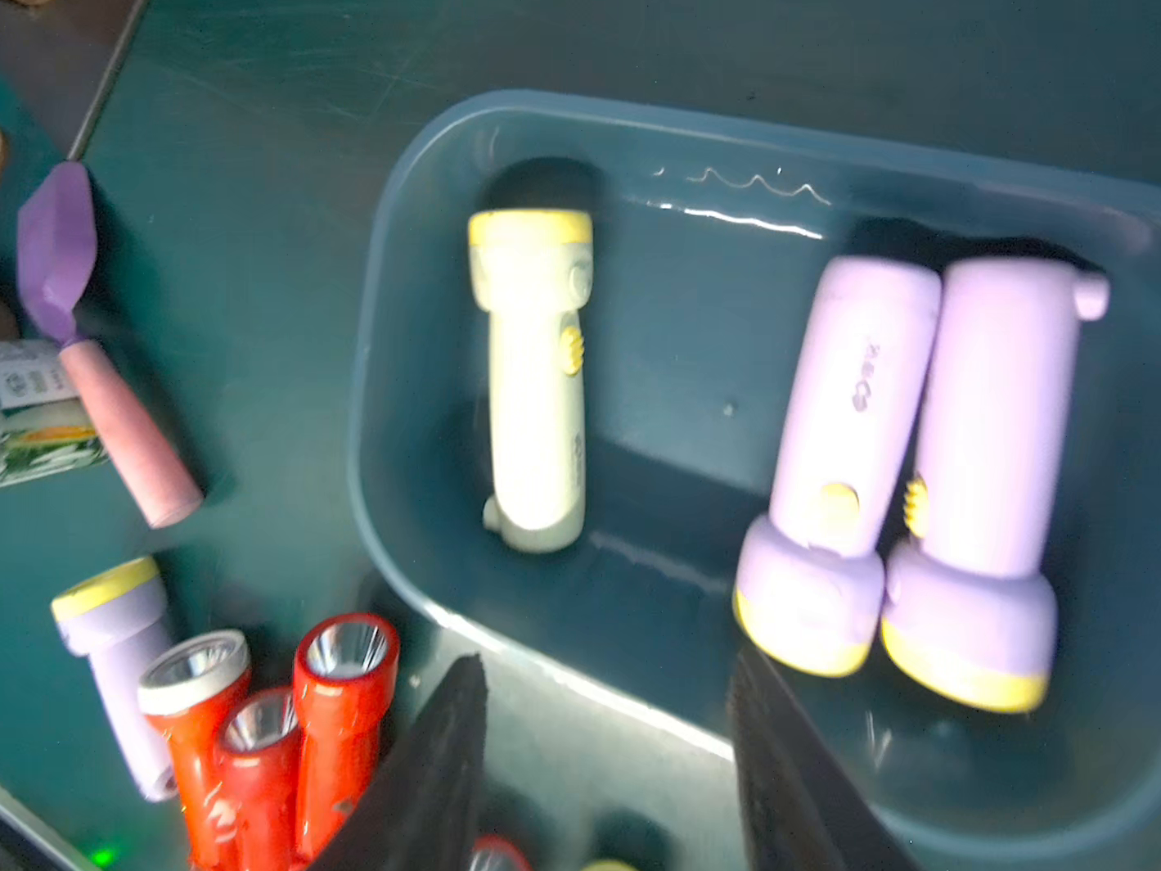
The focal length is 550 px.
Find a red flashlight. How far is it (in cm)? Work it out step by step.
Location: (262, 739)
Endpoints: (222, 792), (296, 792)
Apparent size = 296 - 222 = 74 px
Physical size ~ 3.5 cm
Depth = focal length * physical size / apparent size = 550 * 3.5 / 74 = 26.0 cm
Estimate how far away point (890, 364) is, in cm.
16.2
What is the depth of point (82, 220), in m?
0.295
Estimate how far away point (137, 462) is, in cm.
28.8
